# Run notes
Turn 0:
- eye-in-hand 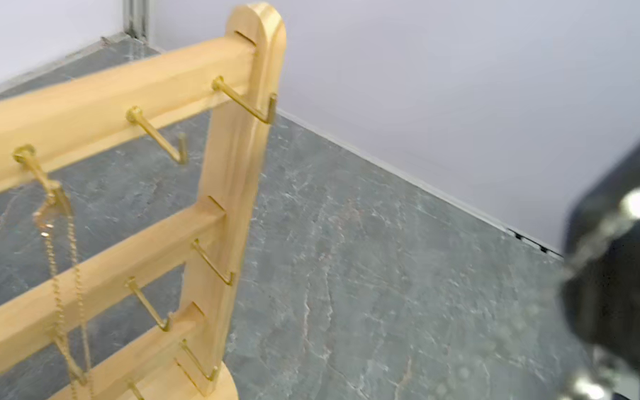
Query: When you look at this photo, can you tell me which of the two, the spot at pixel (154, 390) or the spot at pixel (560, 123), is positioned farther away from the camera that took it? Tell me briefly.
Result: The farther one is the spot at pixel (560, 123).
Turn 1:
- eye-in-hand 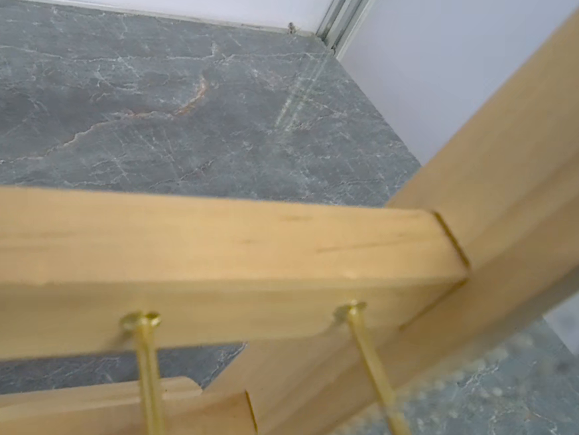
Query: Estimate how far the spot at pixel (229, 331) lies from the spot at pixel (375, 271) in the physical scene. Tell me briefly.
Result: It's about 1.1 inches.
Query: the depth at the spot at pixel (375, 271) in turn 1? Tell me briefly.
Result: The depth is 3.3 inches.
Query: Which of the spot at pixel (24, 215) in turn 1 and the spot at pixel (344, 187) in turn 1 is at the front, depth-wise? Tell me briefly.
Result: The spot at pixel (24, 215) in turn 1, it seems.
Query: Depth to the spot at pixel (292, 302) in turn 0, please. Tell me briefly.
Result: Approximately 18.0 inches.
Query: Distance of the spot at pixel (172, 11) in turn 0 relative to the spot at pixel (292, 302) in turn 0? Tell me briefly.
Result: They're about 20.6 inches apart.
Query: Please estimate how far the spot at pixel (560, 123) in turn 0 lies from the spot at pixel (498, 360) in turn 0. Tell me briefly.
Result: The distance is about 10.9 inches.
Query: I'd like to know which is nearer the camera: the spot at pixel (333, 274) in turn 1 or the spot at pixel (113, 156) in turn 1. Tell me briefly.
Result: the spot at pixel (333, 274) in turn 1
